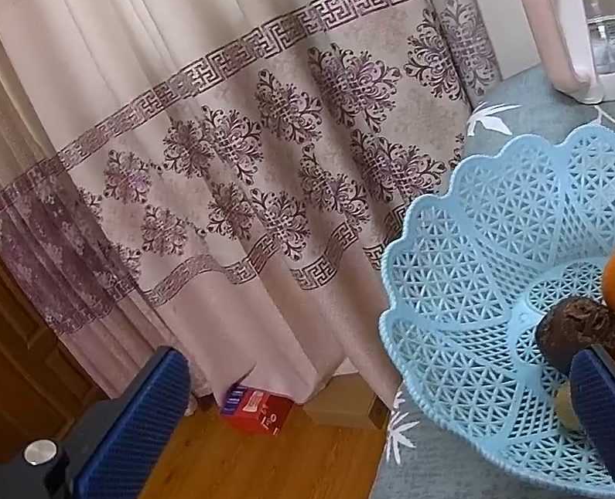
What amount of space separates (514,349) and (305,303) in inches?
34.87

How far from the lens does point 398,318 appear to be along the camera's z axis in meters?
0.202

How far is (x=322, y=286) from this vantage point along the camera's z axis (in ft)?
2.856

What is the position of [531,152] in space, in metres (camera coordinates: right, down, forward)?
(0.131, -0.057, 0.253)

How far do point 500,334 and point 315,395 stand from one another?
103.9 centimetres

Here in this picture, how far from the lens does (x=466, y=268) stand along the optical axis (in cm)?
24.6

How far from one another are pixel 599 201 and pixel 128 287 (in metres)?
1.240

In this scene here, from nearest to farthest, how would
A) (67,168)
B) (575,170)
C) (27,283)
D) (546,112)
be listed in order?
1. (575,170)
2. (546,112)
3. (67,168)
4. (27,283)

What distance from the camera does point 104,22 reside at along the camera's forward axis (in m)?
0.775

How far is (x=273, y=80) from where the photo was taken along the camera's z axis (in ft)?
2.250

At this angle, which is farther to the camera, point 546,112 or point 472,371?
point 546,112

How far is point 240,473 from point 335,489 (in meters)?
0.308

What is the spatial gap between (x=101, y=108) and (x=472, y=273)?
926mm

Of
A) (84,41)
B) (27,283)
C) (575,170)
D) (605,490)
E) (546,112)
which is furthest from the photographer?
(27,283)

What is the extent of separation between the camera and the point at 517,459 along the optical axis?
0.469 feet

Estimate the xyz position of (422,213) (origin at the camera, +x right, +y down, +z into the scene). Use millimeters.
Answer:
(60, -19, 241)

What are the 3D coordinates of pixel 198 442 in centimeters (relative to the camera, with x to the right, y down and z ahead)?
(-34.8, 59.4, 135.9)

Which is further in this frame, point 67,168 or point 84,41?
point 67,168

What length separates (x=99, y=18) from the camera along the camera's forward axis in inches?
30.29

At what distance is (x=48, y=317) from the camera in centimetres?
127.5

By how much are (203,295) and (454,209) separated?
0.996m

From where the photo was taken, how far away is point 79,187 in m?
1.010

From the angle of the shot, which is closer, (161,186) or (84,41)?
(84,41)
